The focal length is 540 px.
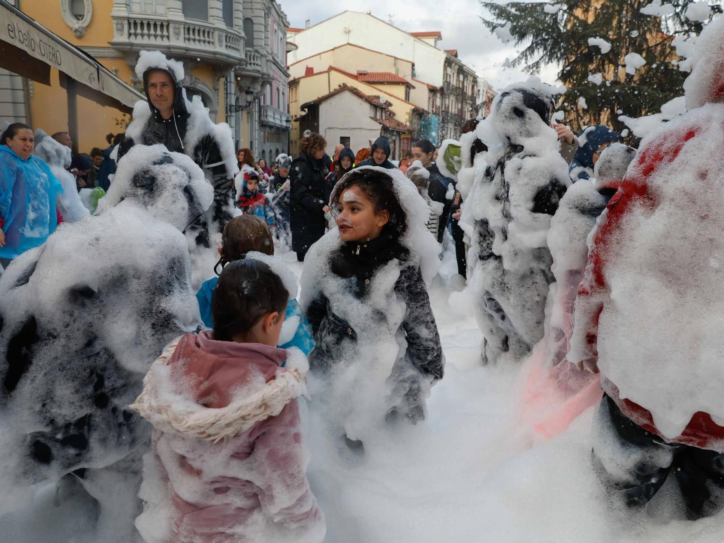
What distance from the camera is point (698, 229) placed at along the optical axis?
59.5 inches

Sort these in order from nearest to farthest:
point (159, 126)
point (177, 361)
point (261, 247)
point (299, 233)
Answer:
1. point (177, 361)
2. point (261, 247)
3. point (159, 126)
4. point (299, 233)

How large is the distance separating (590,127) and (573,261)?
2368 millimetres

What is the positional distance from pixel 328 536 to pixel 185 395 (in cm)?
103

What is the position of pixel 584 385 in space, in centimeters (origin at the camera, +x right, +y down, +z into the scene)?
(110, 56, 266)

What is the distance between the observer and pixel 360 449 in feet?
8.85

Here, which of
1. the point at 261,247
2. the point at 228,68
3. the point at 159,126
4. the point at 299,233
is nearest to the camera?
the point at 261,247

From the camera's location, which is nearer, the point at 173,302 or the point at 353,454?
the point at 173,302

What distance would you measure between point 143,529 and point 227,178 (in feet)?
8.45

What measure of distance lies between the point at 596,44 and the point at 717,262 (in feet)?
34.8

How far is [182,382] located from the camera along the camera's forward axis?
5.05 ft

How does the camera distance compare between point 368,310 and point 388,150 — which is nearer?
point 368,310

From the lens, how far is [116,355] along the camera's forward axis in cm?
184

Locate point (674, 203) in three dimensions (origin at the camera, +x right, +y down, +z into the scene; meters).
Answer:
(0.90, -0.20, 1.55)

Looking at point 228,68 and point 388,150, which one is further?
point 228,68

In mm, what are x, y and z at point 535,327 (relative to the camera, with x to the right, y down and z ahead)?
(1073, 347, 3334)

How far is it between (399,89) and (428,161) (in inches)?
1390

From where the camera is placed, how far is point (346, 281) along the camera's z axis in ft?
8.45

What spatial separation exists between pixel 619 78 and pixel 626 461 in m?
11.6

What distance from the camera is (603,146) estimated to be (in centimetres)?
452

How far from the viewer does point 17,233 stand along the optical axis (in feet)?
14.1

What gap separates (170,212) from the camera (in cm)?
210

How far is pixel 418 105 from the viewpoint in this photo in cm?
4212
